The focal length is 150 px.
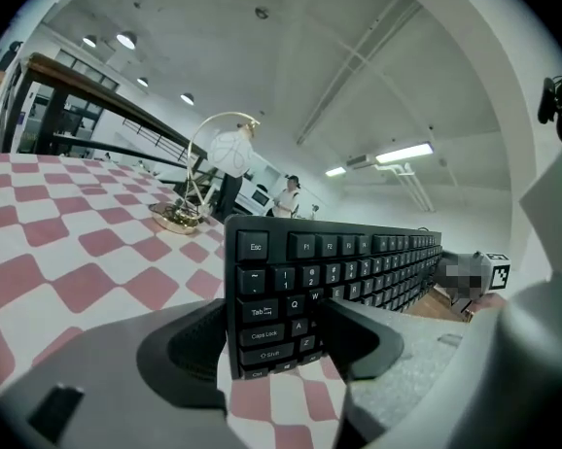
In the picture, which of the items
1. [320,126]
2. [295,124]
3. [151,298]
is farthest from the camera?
[295,124]

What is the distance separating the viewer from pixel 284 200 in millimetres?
2387

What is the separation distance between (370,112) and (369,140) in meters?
0.821

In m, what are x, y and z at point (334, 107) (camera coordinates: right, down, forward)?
(1.274, -2.723, 2.776)

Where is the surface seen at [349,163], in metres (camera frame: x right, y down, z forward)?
(1.781, -1.572, 3.459)

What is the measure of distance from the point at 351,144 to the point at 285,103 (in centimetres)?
226.7

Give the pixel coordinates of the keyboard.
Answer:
(336,262)

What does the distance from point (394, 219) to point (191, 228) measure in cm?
436.8

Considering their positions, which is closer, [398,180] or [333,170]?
[398,180]

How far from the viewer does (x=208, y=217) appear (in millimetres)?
656

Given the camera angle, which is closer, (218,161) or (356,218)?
(218,161)

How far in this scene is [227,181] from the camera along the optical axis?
3.826 ft

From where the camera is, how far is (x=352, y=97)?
224.1 cm

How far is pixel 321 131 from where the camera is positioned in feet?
13.051

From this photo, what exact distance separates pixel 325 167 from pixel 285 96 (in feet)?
10.898

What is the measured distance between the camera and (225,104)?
4.206 m

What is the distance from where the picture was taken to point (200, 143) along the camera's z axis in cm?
530.1

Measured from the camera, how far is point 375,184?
160.89 inches
